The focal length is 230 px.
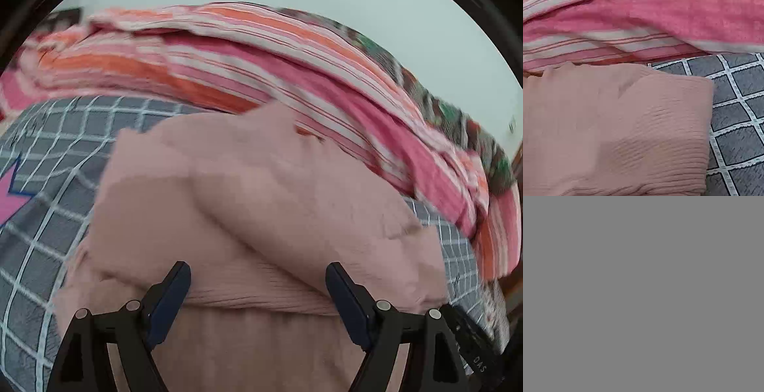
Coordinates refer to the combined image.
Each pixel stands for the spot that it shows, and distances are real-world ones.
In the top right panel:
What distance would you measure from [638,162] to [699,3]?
0.215m

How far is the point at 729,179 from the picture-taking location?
0.473 feet

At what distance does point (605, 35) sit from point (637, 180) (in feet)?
0.732

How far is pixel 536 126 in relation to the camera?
0.234 metres

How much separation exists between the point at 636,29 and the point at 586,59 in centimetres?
8.8

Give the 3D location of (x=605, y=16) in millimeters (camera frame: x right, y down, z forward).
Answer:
(-52, -110, 290)

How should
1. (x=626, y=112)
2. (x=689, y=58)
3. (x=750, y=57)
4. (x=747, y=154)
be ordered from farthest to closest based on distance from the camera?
1. (x=689, y=58)
2. (x=750, y=57)
3. (x=626, y=112)
4. (x=747, y=154)

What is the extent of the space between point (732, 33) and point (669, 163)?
201mm

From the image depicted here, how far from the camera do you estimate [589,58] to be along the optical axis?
1.062 ft

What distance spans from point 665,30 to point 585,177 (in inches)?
7.97

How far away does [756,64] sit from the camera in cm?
23.2

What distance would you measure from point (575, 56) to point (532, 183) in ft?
0.698

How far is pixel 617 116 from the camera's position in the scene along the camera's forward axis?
0.202 meters

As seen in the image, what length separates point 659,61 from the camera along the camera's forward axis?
0.982ft

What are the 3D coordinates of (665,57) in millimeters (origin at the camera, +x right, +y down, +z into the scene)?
(29, -54, 297)

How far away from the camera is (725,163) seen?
159 millimetres

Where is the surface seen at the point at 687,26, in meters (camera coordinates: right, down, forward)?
(0.052, -0.091, 0.271)

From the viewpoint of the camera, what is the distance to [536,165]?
0.572ft

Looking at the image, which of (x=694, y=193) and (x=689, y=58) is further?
(x=689, y=58)

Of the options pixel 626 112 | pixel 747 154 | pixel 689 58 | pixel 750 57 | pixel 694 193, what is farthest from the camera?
pixel 689 58

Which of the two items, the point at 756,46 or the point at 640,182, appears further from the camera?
the point at 756,46

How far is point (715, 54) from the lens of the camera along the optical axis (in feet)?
0.852

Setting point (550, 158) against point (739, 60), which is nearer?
point (550, 158)
